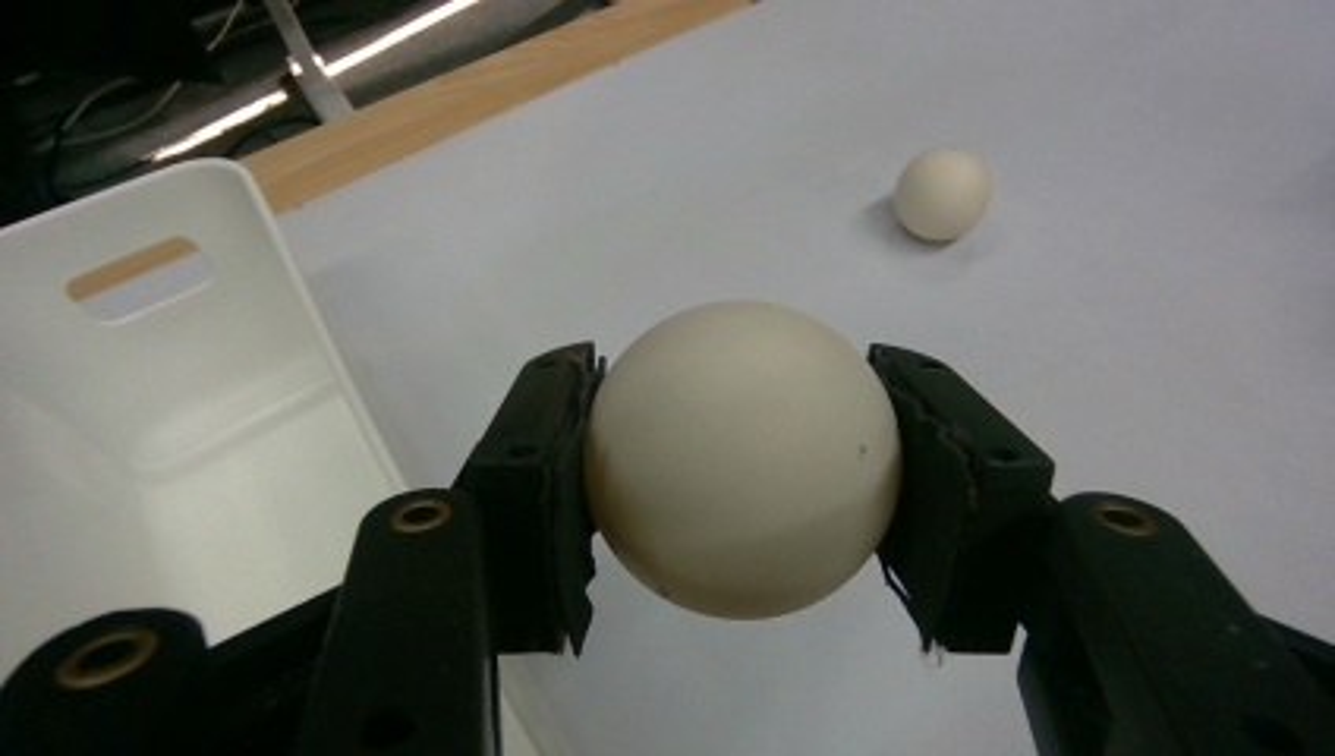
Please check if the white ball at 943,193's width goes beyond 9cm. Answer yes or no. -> no
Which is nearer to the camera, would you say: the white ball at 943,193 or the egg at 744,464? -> egg
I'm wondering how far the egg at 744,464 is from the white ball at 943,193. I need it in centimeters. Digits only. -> 25.4
